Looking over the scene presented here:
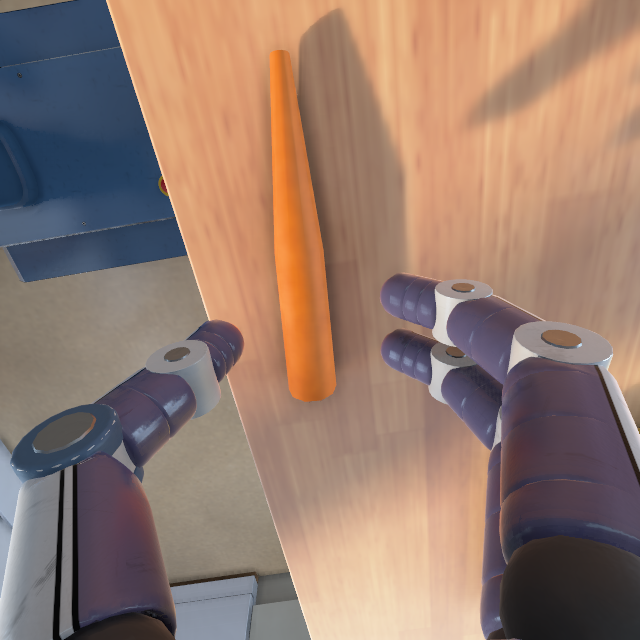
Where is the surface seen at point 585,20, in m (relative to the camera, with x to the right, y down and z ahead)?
(0.113, -0.127, 0.143)

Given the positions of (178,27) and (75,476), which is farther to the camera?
(178,27)

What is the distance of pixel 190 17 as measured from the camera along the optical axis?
13.7cm

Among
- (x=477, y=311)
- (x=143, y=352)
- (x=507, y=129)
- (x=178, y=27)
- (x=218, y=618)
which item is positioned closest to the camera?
(x=477, y=311)

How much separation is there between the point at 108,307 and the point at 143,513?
126.7cm

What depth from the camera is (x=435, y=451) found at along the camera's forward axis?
0.792 feet

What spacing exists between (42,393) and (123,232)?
845mm

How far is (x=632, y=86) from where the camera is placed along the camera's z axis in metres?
0.15

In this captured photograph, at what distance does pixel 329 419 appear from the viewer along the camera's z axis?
8.87 inches

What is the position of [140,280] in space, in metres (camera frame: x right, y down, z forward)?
(-0.585, -0.129, 1.098)

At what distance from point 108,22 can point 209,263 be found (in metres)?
0.84

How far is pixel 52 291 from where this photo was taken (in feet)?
3.61

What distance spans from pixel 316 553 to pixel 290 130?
0.31 metres

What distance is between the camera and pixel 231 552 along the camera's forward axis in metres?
1.69

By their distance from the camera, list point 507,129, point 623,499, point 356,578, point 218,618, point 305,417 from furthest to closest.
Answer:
point 218,618 → point 356,578 → point 305,417 → point 507,129 → point 623,499

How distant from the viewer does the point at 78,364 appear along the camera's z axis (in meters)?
1.21

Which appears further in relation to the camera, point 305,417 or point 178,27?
point 305,417

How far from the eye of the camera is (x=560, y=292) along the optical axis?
194 millimetres

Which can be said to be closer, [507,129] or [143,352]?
[507,129]

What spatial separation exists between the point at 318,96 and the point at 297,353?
4.74 inches

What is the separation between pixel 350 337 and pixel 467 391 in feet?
0.35

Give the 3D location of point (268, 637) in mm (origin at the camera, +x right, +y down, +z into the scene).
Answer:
(-229, 1409, 1495)

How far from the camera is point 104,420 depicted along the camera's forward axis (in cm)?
7.7
